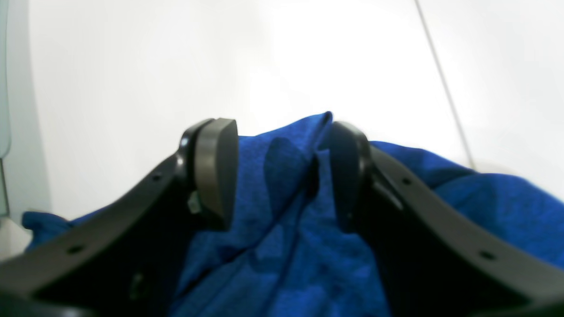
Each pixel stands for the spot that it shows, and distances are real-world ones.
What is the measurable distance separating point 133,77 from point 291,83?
0.185 metres

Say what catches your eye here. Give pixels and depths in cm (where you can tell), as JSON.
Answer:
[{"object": "t-shirt", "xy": [284, 254]}, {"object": "table", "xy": [167, 63], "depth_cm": 24.6}]

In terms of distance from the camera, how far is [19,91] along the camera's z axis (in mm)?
400

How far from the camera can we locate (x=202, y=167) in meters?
0.082

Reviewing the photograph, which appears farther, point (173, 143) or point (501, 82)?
point (173, 143)

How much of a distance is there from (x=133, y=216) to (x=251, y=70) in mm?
165

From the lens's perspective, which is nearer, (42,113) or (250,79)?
(250,79)

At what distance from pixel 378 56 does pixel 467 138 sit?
0.071 metres

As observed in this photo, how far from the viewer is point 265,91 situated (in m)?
0.198

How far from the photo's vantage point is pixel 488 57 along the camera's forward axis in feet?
0.452

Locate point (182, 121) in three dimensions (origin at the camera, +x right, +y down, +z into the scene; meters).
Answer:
(-0.092, -0.034, 0.238)

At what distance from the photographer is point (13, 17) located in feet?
1.372

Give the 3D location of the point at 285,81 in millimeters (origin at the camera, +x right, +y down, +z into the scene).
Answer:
(3, -57, 190)

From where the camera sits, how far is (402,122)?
0.512 feet

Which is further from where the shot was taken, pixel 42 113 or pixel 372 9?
pixel 42 113

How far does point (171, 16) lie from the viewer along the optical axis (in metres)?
0.242

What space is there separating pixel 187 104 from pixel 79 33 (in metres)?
0.217

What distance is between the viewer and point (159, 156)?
253 millimetres
